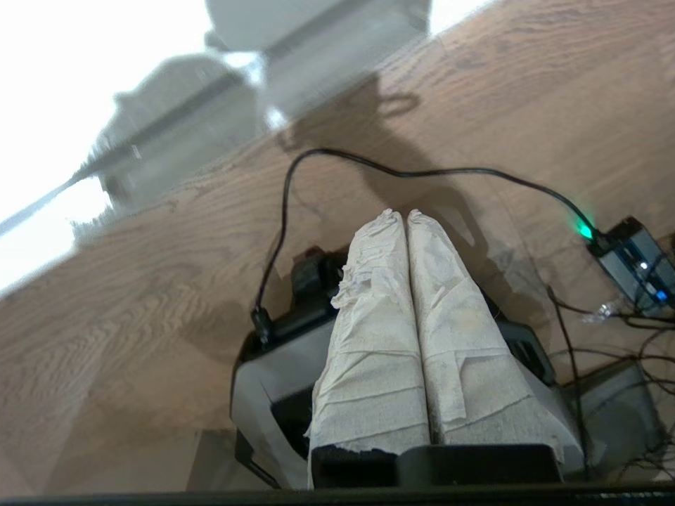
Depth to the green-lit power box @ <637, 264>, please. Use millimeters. ~834 millimetres
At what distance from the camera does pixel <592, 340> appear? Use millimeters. ~996 millimetres
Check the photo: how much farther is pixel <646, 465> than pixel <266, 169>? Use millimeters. ~431 millimetres
